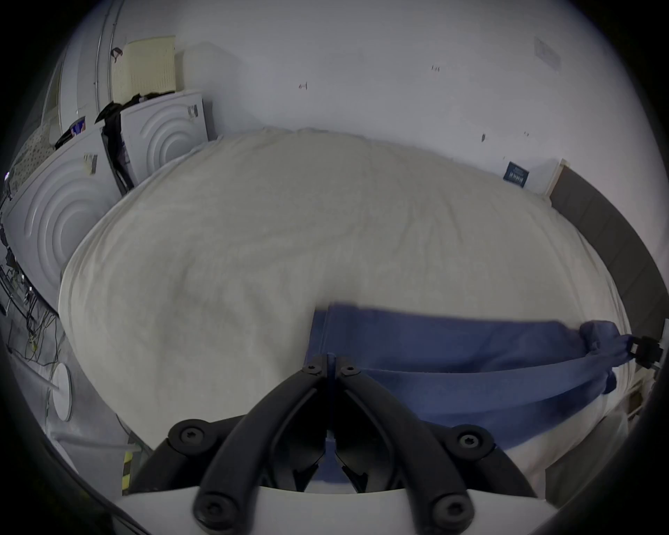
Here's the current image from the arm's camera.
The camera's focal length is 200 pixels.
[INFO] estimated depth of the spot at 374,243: 278 millimeters
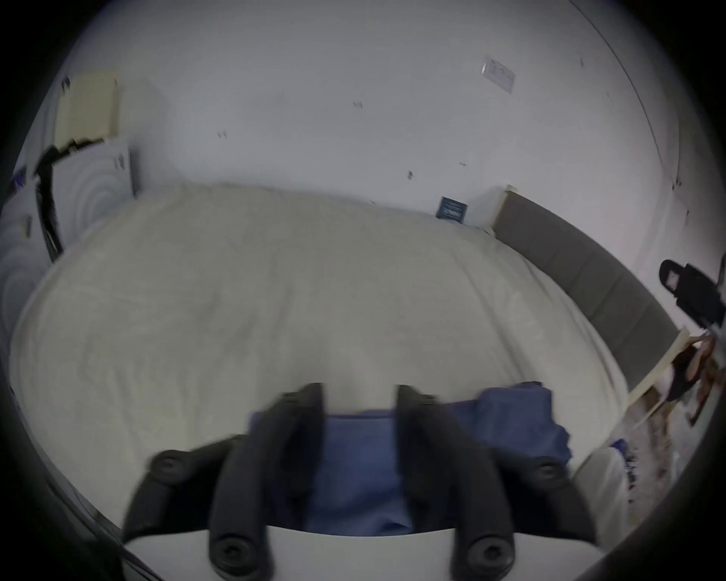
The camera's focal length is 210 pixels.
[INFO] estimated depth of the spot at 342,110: 757 millimeters
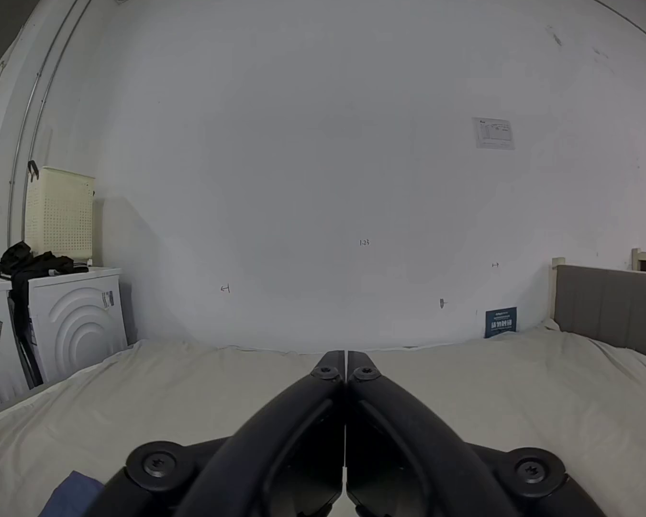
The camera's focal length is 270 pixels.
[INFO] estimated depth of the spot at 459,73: 1040 millimeters
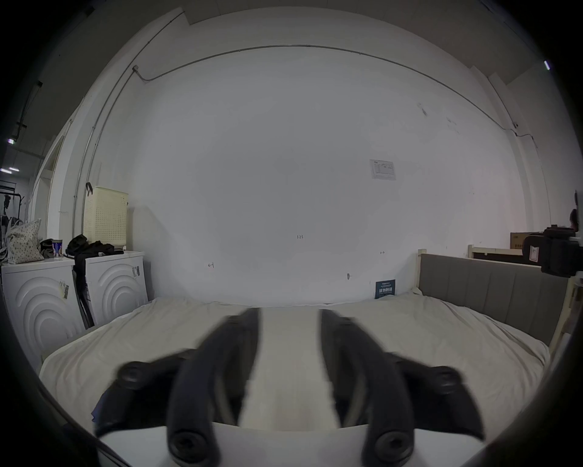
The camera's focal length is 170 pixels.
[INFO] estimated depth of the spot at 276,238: 1166 millimeters
